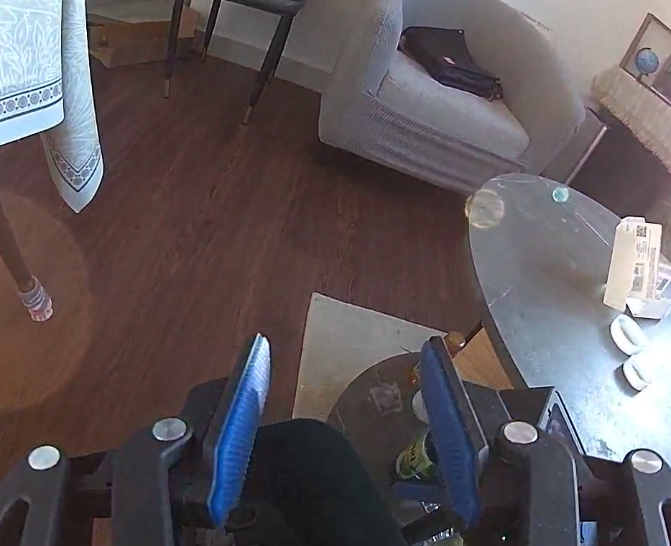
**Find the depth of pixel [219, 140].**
Seen from the camera, pixel [219, 140] lies at a depth of 1229 mm.

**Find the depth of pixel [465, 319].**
Seen from the camera, pixel [465, 319] lies at a depth of 1079 mm.

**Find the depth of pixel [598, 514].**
Seen from the camera, pixel [598, 514] lies at a depth of 69 mm.

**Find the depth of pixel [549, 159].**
Seen from the camera, pixel [549, 159] lies at a depth of 1183 mm.

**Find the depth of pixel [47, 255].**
Seen from the camera, pixel [47, 255] lies at a depth of 759 mm.

